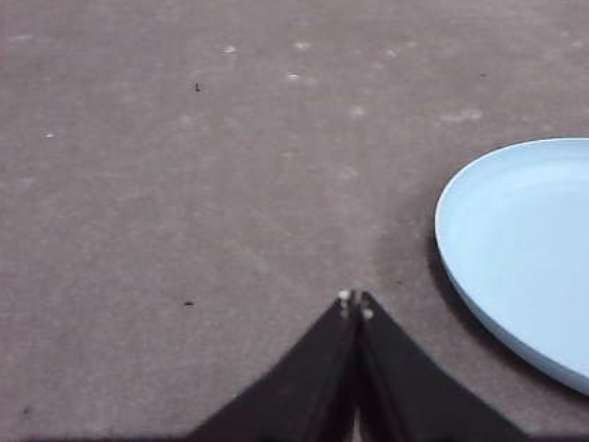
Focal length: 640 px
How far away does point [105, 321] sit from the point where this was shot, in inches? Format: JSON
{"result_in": 11.6}
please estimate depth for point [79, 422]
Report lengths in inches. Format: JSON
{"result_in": 9.9}
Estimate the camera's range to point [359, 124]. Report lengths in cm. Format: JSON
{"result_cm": 44.3}
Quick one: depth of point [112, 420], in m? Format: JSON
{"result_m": 0.251}
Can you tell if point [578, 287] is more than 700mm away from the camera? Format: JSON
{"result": false}
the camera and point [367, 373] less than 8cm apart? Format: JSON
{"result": false}
